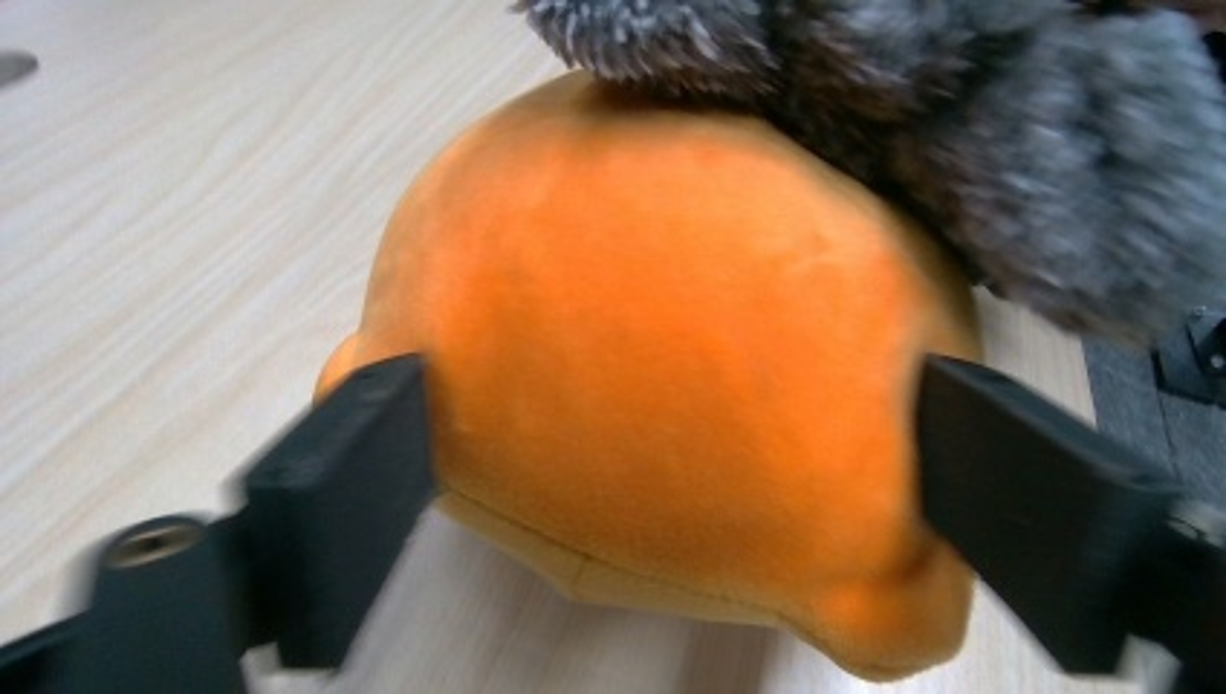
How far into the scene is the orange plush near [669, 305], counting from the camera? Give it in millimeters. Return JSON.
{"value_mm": 78}
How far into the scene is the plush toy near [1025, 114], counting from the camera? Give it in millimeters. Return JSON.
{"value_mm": 89}
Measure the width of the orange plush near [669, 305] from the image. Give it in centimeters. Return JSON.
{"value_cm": 8.2}
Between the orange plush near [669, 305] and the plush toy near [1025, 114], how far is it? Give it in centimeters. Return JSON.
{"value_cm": 6.0}
